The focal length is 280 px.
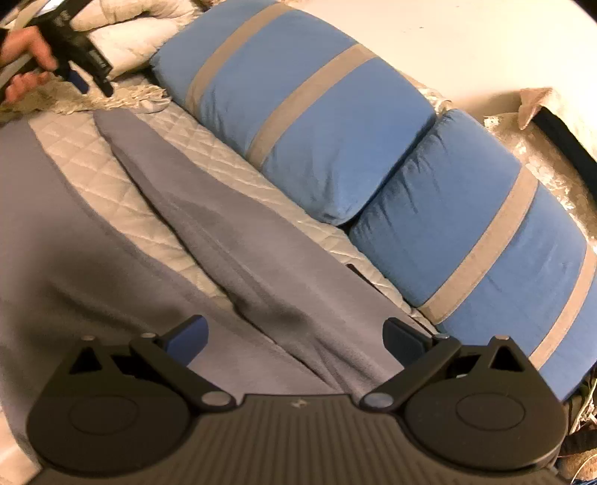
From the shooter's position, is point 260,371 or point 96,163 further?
point 96,163

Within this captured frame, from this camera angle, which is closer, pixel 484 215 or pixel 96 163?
pixel 96 163

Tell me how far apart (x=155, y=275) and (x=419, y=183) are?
37.6 cm

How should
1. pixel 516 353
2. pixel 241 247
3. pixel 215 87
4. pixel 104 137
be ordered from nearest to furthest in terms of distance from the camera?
1. pixel 516 353
2. pixel 241 247
3. pixel 104 137
4. pixel 215 87

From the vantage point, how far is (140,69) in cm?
48.2

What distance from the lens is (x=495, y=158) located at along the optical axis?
0.350m

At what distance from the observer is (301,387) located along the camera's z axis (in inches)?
6.73

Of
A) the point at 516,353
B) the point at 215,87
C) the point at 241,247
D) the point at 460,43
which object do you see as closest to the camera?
the point at 516,353

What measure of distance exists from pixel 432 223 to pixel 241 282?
30.1cm

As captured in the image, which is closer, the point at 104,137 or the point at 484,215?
the point at 104,137

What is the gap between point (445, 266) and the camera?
0.373 meters

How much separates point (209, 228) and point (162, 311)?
109 mm

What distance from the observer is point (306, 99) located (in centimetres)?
41.7

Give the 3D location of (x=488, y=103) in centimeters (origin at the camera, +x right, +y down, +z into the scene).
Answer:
(53.0, -41.4, 54.2)

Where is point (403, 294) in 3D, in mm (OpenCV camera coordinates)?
(168, 64, 409)

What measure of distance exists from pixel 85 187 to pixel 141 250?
0.116 meters

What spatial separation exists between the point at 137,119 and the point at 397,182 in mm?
459

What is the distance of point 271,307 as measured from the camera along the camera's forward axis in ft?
0.703

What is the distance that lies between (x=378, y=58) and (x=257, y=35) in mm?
243

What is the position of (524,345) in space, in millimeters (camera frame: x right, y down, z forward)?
(374, 150, 320)

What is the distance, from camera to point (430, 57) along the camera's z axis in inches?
22.79

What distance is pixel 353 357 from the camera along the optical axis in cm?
21.1

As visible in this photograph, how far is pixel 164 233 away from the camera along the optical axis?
9.38 inches
